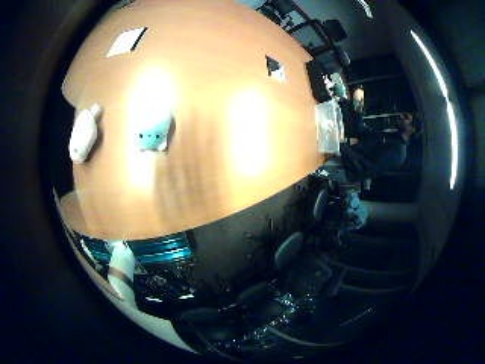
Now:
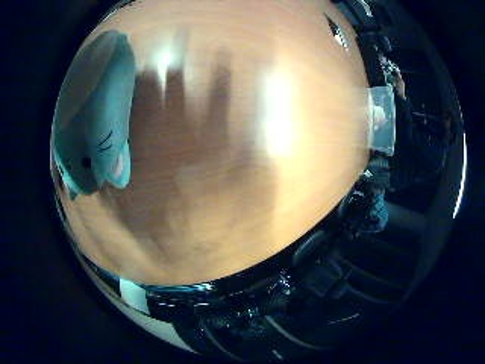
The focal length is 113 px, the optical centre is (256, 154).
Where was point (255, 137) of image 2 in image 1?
[209, 139]
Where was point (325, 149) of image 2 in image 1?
[253, 147]
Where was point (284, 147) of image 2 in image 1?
[223, 144]
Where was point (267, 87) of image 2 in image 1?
[213, 120]
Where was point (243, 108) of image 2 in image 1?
[204, 128]
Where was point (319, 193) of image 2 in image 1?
[255, 174]
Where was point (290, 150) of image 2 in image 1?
[226, 146]
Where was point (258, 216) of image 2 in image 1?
[212, 176]
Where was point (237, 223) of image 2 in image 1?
[201, 178]
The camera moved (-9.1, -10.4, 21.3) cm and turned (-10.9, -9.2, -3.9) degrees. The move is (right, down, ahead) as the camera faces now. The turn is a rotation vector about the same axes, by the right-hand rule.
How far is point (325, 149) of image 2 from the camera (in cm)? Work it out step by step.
Match in image 1: (253, 147)
Lens distortion: too large to triangulate
Depth ≈ 23.2 cm
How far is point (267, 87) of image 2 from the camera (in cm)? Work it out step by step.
Match in image 1: (213, 120)
Lens distortion: too large to triangulate
Depth ≈ 13.5 cm
